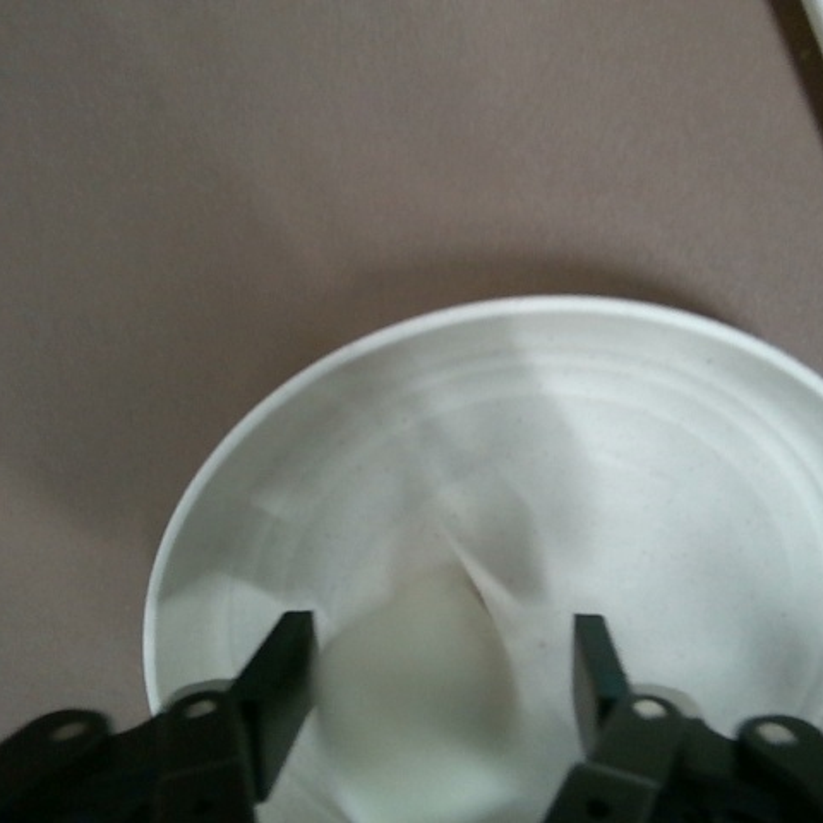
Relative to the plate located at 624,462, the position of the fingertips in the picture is lower.
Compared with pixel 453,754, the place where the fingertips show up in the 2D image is higher.
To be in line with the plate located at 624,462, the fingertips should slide 4 cm to the right.
